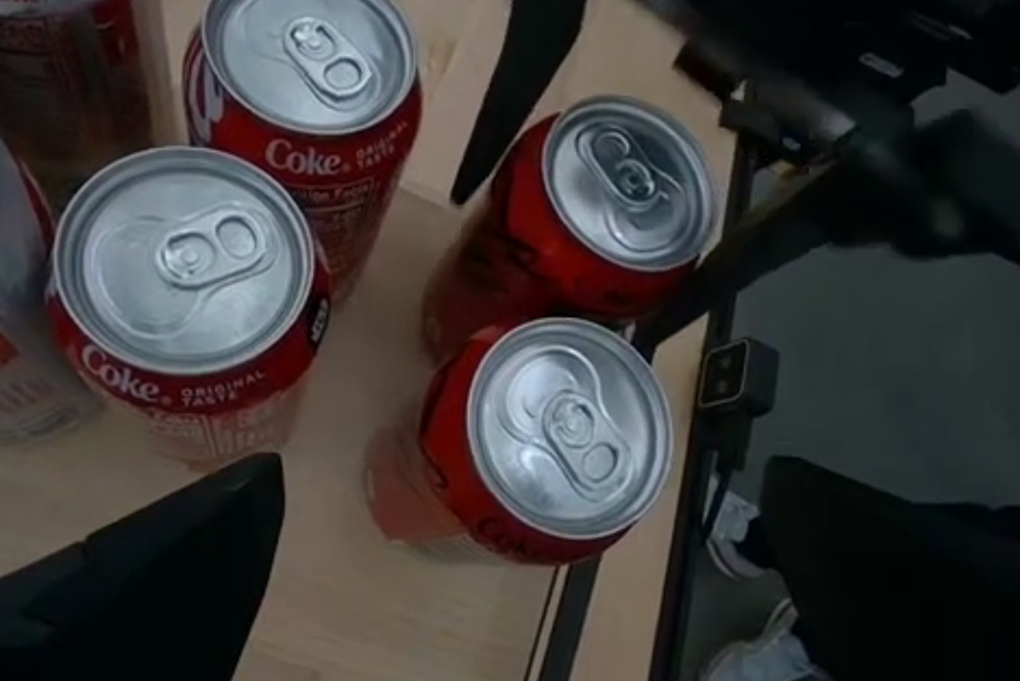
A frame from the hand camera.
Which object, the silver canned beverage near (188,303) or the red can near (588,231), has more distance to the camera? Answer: the red can
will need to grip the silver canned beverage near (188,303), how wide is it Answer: ~58 millimeters
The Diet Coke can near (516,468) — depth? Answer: ~163 millimeters
